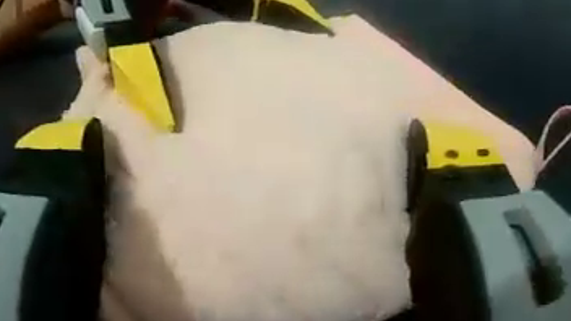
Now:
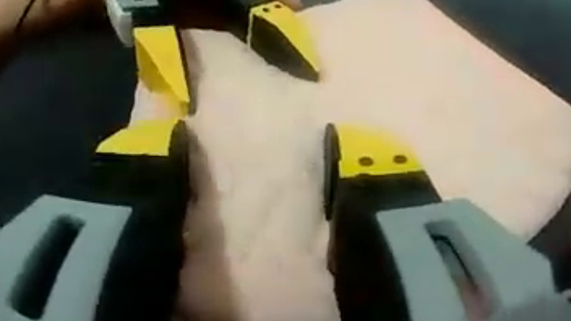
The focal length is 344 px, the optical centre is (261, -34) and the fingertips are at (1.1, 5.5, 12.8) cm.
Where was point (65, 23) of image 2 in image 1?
[26, 40]
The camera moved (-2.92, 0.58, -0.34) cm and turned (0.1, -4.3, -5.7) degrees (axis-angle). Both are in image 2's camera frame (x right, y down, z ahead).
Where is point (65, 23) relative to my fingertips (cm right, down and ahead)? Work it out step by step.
Same point in image 1: (26, 40)
Lens distortion: too large to triangulate
Estimated depth ~ 28.8 cm
Right of the camera ~ -18.8 cm
Down from the camera ~ 5.4 cm
From the fingertips = (right, down, depth) - fingertips = (-18.8, 5.4, 28.8) - (1.1, 5.5, 12.8) = (-19.9, -0.1, 16.0) cm
Between the fingers? no
